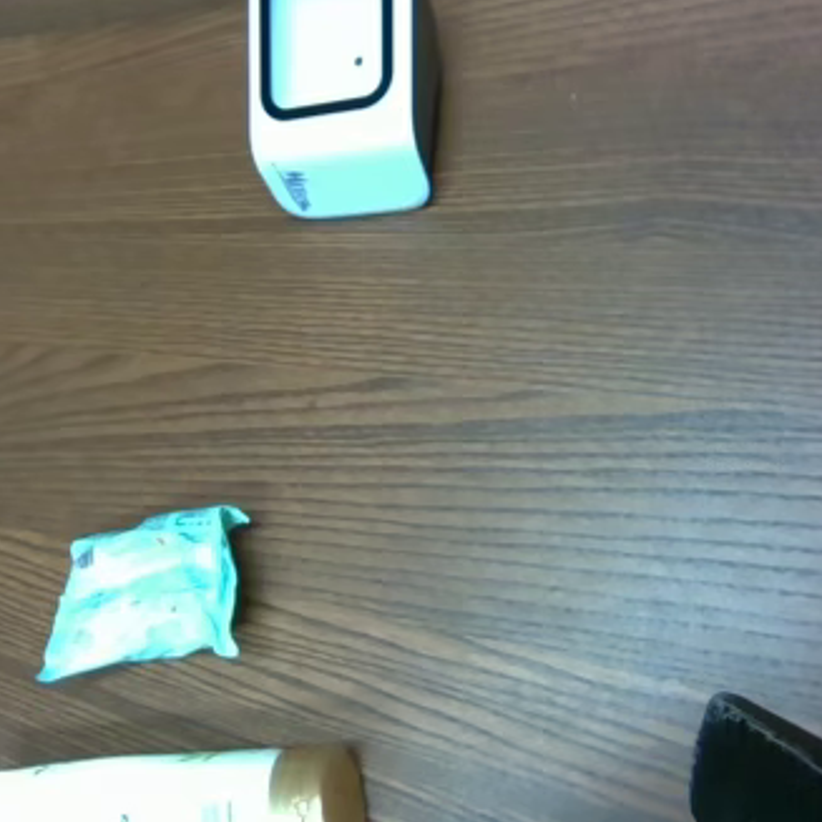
What is the remaining forward travel for the fingers to reach the teal packet? Roughly is fine.
11 in.
Give me the side offset to the teal packet, measured from the fingertips. Roughly is fine.
3 in left.
